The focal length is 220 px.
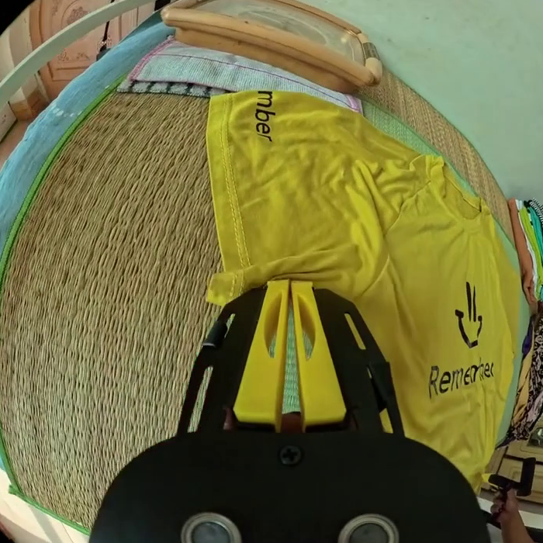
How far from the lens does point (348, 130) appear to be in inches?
10.54

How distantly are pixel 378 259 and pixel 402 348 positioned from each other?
0.122 meters

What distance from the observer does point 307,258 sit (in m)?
0.224

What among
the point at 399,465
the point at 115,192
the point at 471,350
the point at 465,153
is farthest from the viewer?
the point at 465,153

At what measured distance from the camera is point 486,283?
368 millimetres

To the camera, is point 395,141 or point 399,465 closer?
point 399,465

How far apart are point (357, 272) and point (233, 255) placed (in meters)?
0.139

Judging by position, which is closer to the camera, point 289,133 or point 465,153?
point 289,133

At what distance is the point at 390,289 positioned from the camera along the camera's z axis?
0.804 feet

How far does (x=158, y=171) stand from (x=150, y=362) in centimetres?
18.7

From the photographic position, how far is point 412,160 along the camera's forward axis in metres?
0.329

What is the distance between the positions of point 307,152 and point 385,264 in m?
0.172

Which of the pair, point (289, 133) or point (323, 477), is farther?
point (289, 133)

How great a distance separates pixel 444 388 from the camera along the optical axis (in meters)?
0.253

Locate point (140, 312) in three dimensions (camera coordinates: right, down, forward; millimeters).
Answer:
(-118, 34, 174)

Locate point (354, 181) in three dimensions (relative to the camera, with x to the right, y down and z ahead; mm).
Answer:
(108, -122, 267)

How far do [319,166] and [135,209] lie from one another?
21.6cm

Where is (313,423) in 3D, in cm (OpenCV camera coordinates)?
(1.2, 4.6, 5.6)

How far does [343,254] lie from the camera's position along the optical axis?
0.239 m

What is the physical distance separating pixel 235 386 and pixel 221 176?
21.0 cm

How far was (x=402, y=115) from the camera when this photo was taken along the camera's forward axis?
38.0 cm

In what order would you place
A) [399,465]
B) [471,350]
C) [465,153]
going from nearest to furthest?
[399,465]
[471,350]
[465,153]

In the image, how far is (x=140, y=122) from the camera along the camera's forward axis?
0.203 metres
